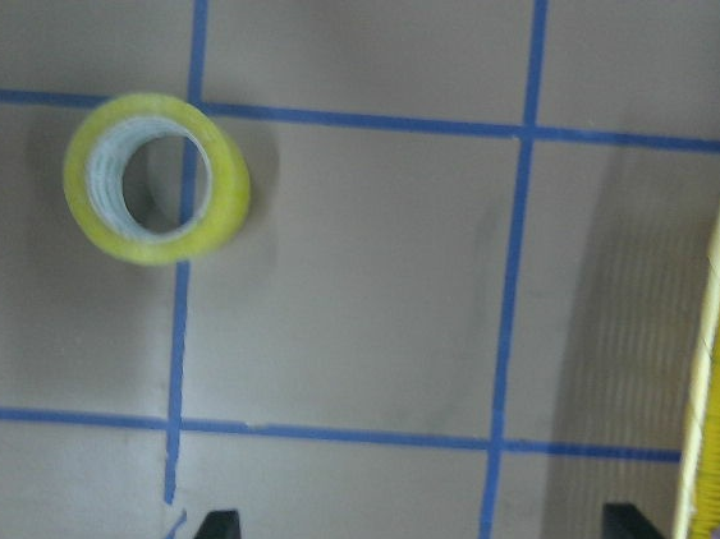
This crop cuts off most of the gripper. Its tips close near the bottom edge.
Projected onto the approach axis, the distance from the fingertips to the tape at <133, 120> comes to 9.3 inches.
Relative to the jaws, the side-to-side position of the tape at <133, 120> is 6.6 inches left.
